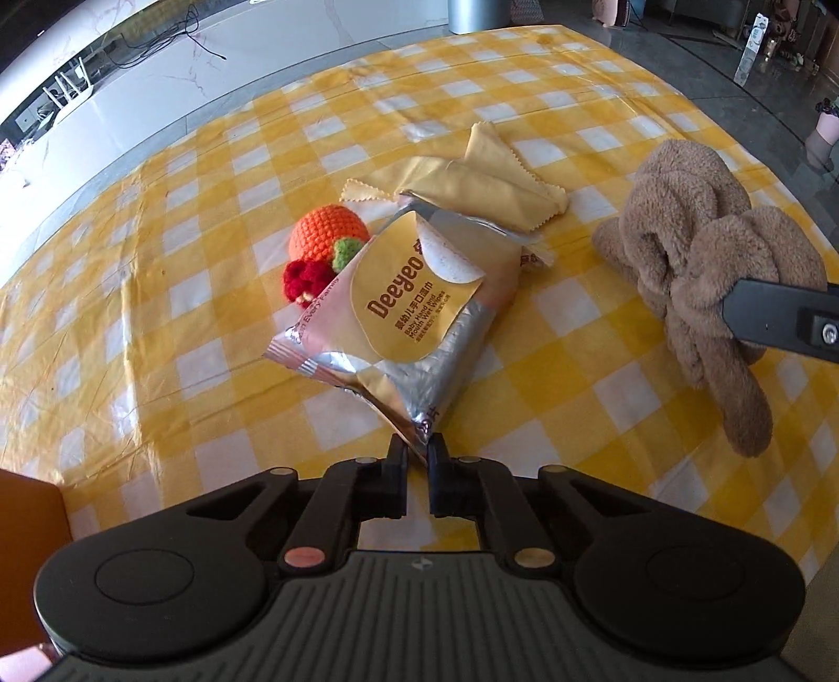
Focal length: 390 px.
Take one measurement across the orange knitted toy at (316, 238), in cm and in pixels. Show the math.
Real size ≈ 3.9 cm
Edges: (289, 254), (357, 215)
Size in pixels = sqrt((357 - 289)^2 + (254 - 215)^2) = 78 px
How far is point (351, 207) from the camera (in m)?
0.227
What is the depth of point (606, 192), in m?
0.226
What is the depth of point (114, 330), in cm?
20.5
